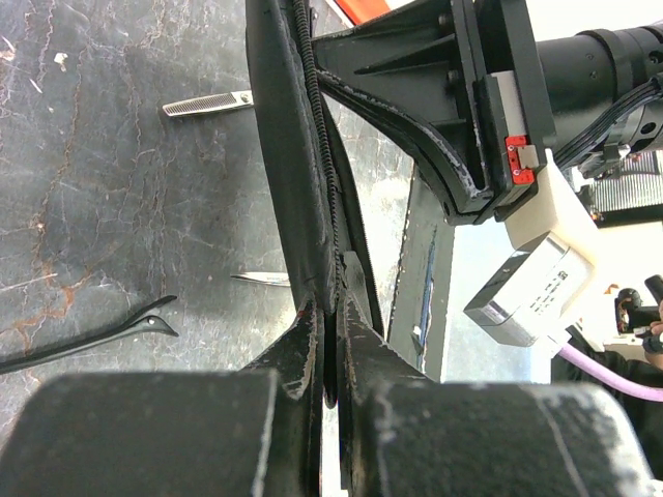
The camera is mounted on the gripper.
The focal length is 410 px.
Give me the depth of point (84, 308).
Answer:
22.4 cm
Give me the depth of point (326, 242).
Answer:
12.9 cm
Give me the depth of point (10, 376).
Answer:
19.8 cm
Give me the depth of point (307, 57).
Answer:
14.8 cm
